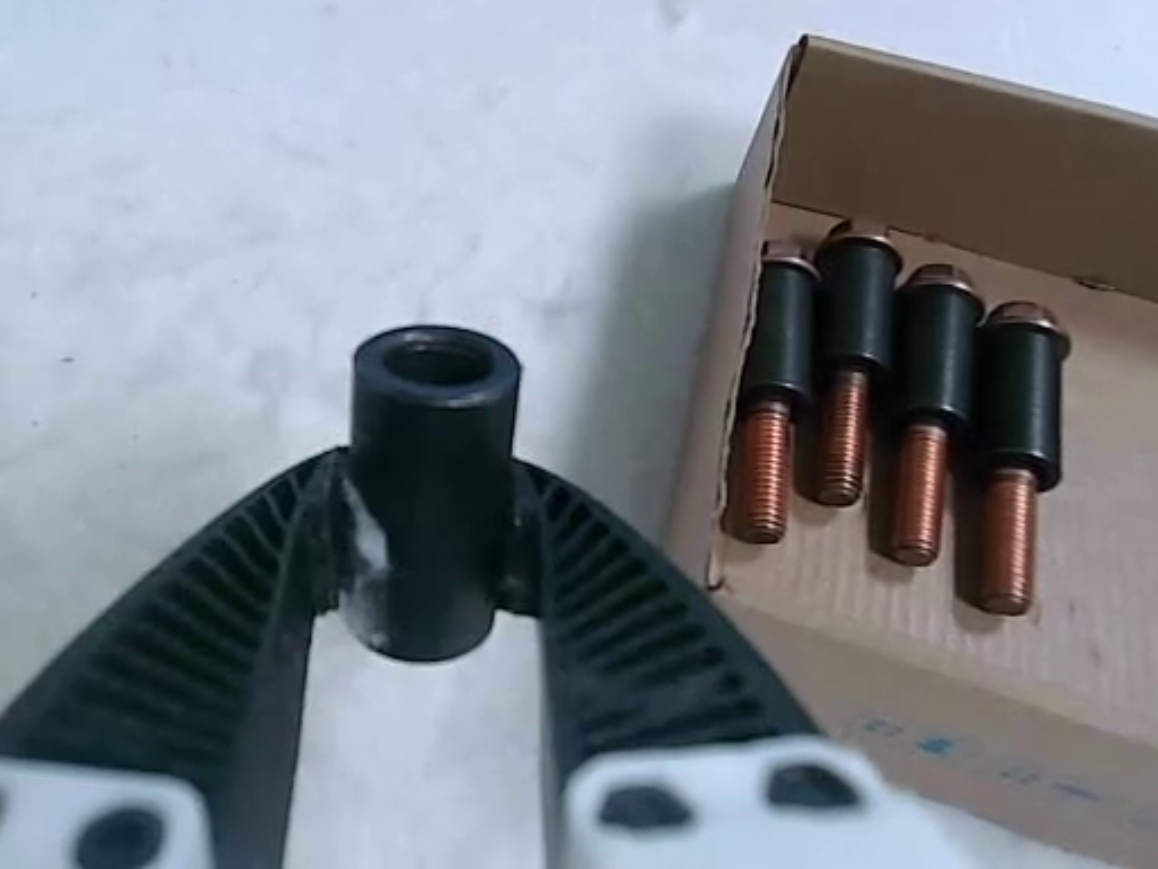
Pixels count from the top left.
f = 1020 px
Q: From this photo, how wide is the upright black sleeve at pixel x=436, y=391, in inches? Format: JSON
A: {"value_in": 0.8}
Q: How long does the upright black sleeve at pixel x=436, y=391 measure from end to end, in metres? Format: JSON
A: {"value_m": 0.042}
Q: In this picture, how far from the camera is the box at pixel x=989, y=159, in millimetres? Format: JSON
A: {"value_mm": 244}
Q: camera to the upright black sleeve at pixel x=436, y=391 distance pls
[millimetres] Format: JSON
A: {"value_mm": 116}
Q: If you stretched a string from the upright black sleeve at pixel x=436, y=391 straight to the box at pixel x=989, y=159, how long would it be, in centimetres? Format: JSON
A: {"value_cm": 18.7}
